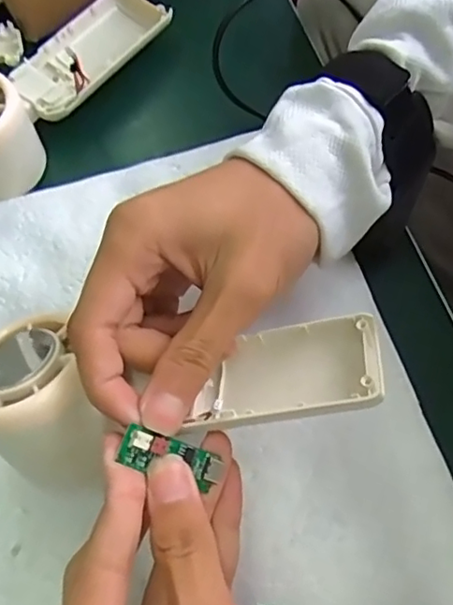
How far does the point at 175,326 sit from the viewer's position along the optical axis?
9.88 inches

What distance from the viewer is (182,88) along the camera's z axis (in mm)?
387

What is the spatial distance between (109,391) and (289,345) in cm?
7.4

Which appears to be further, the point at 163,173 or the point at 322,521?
the point at 163,173

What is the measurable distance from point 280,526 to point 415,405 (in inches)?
3.44

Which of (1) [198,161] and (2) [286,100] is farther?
(1) [198,161]

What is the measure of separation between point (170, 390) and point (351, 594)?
0.423ft

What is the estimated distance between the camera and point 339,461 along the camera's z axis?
279 millimetres

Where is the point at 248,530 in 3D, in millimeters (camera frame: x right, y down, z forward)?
(11, 103, 272)

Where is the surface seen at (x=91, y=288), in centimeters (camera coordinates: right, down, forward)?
(-4.8, -0.5, 22.1)

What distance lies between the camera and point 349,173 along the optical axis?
246 mm

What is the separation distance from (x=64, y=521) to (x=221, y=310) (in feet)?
0.43

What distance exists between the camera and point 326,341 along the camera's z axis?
9.39 inches

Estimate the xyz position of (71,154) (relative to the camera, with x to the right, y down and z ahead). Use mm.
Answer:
(-91, -89, 361)

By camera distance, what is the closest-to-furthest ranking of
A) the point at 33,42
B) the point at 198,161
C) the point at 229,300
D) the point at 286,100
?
the point at 229,300 → the point at 286,100 → the point at 198,161 → the point at 33,42

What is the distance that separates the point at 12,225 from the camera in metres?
0.33

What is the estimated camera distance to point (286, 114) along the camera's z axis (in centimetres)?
24.9

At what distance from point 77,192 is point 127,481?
187 millimetres

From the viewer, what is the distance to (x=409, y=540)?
0.27 m

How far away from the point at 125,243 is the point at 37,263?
0.401 feet

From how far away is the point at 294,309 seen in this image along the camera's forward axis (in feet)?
0.97

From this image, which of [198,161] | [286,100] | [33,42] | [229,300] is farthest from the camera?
[33,42]

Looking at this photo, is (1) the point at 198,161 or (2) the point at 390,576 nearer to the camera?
(2) the point at 390,576
